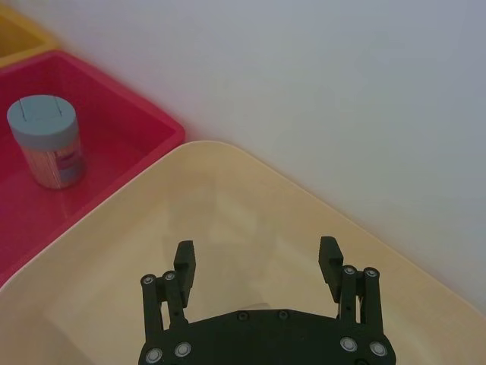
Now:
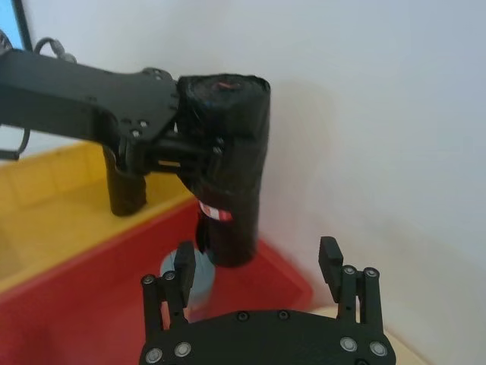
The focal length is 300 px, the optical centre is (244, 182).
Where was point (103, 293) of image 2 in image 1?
out of view
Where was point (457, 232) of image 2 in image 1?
[303, 30]
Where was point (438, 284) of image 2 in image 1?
[293, 91]
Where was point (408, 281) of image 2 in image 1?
[272, 97]
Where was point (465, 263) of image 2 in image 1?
[311, 62]
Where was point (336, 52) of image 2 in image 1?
out of view
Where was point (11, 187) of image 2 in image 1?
out of view
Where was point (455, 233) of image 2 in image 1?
[302, 32]
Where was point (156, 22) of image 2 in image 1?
out of view
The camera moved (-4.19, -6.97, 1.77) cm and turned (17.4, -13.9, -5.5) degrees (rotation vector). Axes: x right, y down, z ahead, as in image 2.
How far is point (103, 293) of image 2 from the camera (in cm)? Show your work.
Match in image 1: out of view, so can't triangulate
Depth ≈ 31.6 cm
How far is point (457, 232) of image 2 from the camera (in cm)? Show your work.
Match in image 1: (303, 30)
Lens distortion: small
Without the rotation = (303, 30) rotated by (-17.4, 13.9, 5.5) degrees = (384, 134)
Shift in y = 134 - 232 = -98 px
Pixels from centre = 134 - 182 = -48 px
Depth = (focal length × move down - pixels from centre × move ahead) / shift = (300 × (-6.97) - (-48) × 1.77) / (-98) = (-2091 - (-84.96)) / (-98) = -2006.04 / (-98) = 20.5 cm
